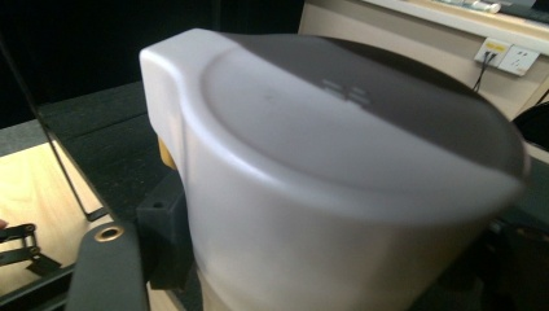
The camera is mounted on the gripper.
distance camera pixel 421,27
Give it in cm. Approximately 117.5 centimetres
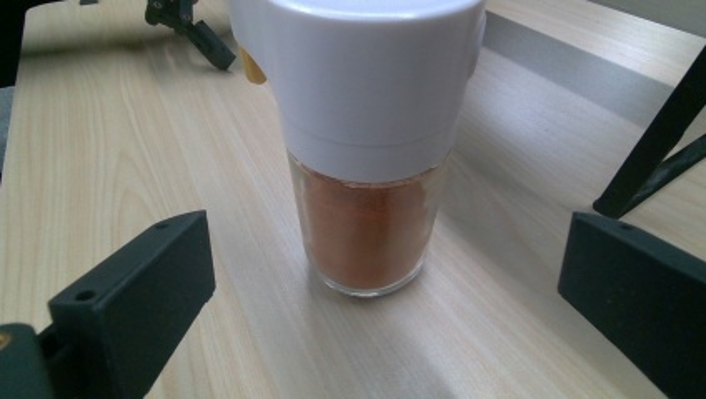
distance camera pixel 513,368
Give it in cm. Approximately 16.8 centimetres
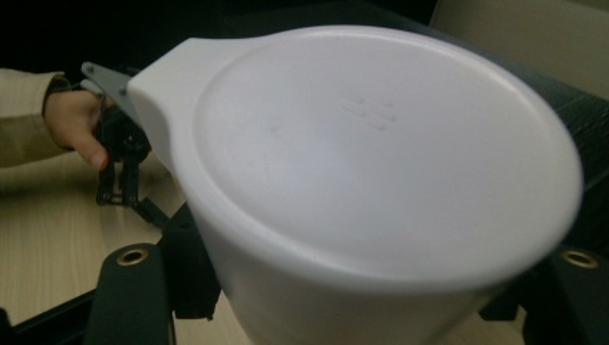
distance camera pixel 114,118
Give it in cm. Approximately 29.5 centimetres
